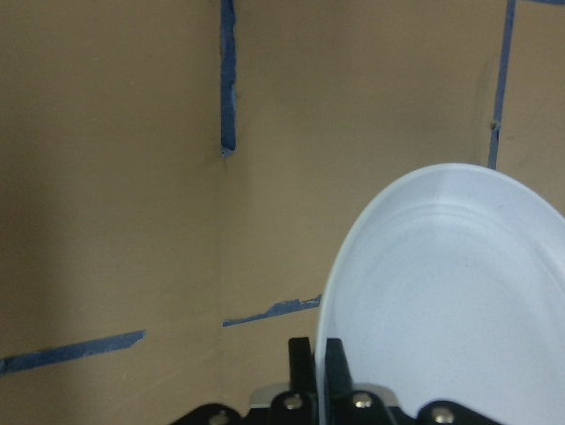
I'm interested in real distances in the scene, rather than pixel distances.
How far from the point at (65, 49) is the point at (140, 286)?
approx. 14 centimeters
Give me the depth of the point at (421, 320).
approx. 20 centimeters
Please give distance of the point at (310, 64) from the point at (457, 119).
approx. 14 centimeters
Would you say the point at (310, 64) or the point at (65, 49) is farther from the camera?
the point at (310, 64)
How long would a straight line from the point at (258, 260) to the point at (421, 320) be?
approx. 13 centimeters
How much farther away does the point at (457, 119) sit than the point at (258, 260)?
approx. 5 centimeters
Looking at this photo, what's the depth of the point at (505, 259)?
approx. 21 centimeters
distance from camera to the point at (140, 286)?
approx. 27 centimeters
